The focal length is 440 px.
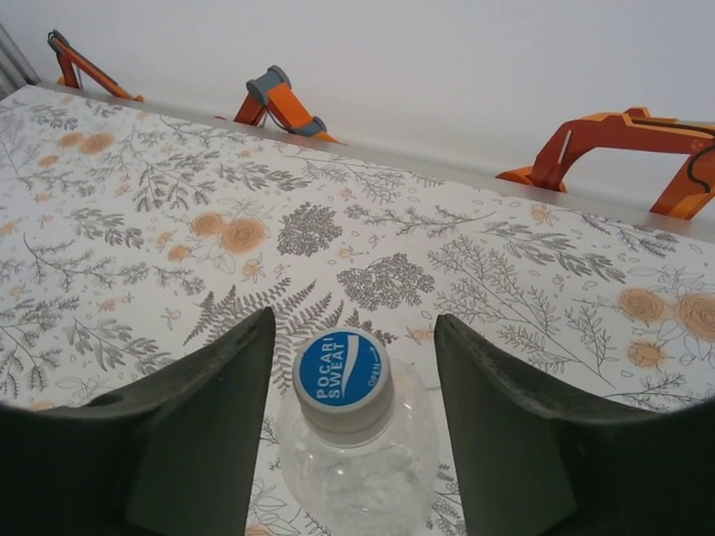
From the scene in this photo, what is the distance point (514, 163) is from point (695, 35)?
15.7cm

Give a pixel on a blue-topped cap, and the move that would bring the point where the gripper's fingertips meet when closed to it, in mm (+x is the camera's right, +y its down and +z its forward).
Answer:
[344,377], offset (-3, 13, -24)

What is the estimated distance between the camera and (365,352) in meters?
0.131

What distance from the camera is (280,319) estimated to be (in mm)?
334

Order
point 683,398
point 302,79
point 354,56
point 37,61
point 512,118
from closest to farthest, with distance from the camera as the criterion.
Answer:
point 683,398
point 512,118
point 354,56
point 302,79
point 37,61

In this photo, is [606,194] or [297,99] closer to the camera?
[606,194]

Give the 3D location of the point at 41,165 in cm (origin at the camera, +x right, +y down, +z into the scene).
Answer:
(-36.4, -11.5, 49.8)

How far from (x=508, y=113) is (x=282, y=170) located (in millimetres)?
220

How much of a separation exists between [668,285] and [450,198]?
178 millimetres

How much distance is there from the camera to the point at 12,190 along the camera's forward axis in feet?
1.560

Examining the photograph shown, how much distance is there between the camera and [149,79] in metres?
0.560

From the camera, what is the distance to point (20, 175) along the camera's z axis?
49.0 centimetres

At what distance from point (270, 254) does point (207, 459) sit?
298mm

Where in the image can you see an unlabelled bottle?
(358, 480)

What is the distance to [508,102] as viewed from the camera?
0.365 m

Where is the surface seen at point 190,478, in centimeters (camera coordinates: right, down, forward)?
(-3.0, 3.7, 7.7)

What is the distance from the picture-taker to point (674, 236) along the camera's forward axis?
341 mm

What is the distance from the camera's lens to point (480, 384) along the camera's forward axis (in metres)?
0.096

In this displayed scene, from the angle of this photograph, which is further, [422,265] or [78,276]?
[78,276]
